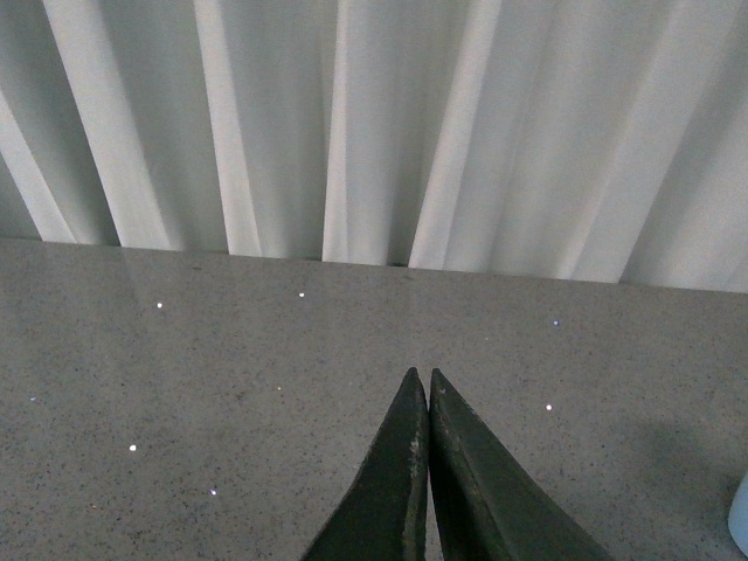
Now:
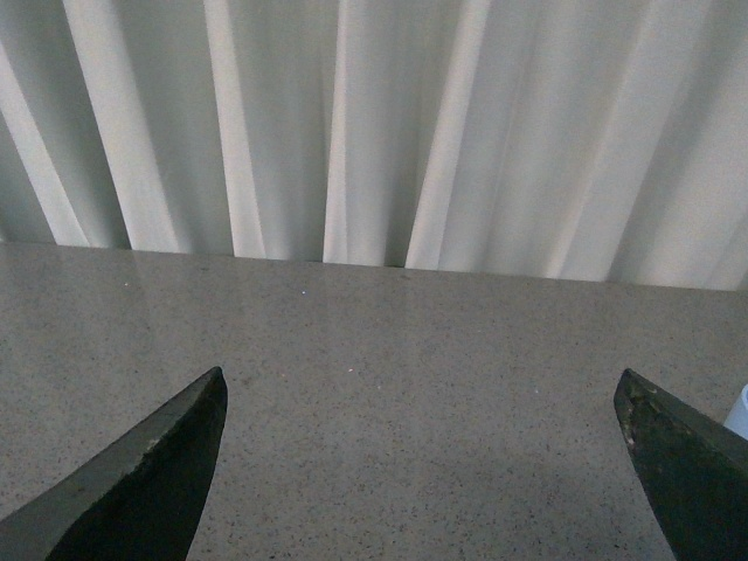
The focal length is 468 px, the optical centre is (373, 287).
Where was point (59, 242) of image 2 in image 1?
[44, 238]
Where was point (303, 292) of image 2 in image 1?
[300, 295]
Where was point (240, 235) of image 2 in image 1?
[234, 231]
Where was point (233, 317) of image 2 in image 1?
[226, 322]
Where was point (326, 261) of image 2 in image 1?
[326, 259]
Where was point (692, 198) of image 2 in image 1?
[715, 196]
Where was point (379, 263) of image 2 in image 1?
[381, 262]
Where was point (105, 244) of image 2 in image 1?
[93, 241]
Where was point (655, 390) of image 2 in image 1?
on the gripper
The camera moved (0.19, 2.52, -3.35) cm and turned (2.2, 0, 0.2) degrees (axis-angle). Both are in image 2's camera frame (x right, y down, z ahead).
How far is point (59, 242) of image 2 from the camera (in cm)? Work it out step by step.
Match in image 1: (44, 238)
Lens distortion: small
With the camera's turn undone = (44, 238) rotated by (-2.2, 0, -0.2) degrees = (45, 257)
Parallax in y = 257 - 242 = 15 px
Pixels from centre = 257 - 287 = -30 px
Depth = (focal length × move down - pixels from centre × move ahead) / parallax = (468 × 2.52 - (-30) × (-3.35)) / 15 = (1179.36 - 100.5) / 15 = 1078.86 / 15 = 71.9 cm
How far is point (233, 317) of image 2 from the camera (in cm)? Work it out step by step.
Match in image 1: (226, 322)
Lens distortion: small
With the camera's turn undone = (226, 322) rotated by (-2.2, 0, -0.2) degrees = (226, 341)
Parallax in y = 341 - 317 = 24 px
Pixels from centre = 341 - 287 = 54 px
Depth = (focal length × move down - pixels from centre × move ahead) / parallax = (468 × 2.52 - 54 × (-3.35)) / 24 = (1179.36 - (-180.9)) / 24 = 1360.26 / 24 = 56.7 cm
